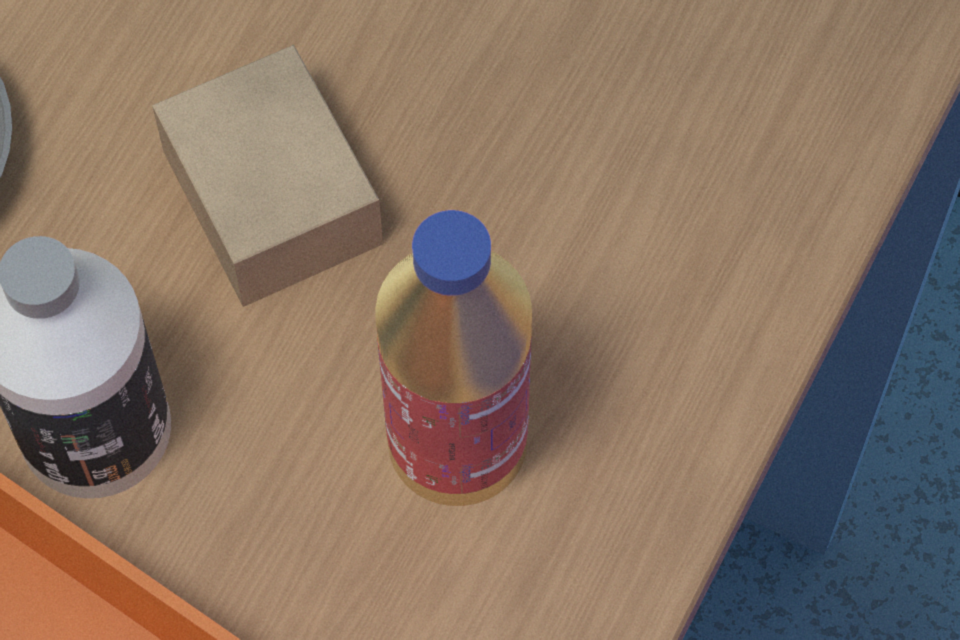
From where this photo was taken, how far away is the bottle seen at column 455, row 363 in millimetres? A rough figure will do. Say it as you would aloud.
=> Nine hundred eighty-five millimetres
what depth is the box seen at column 269, row 175 at
I need it in millimetres. A rough figure will do. Say it as you would aloud.
=> One thousand one hundred thirty-four millimetres
In this image, is the surface at column 251, row 176 over 500 millimetres away from the camera? (Y/N)
=> Y
What is the direct line distance between the bottle seen at column 455, row 363 and the box seen at column 269, row 175 in millimetres? A rough figure will do. Say it as you would aloud.
=> One hundred ninety millimetres
The surface at column 766, row 546 closer than 3000 millimetres to the lens? (Y/N)
=> Y
Please compute the straight-line distance between the surface at column 766, row 546 and the surface at column 251, row 176. I need it in millimetres. A rough figure will do. Say it as you would aloud.
=> Nine hundred seventeen millimetres
Judging from the image, how far is the surface at column 540, row 324 from the surface at column 0, row 403 in millimetres? A rough figure will do. Say it as you would aloud.
=> Two hundred fifty-two millimetres
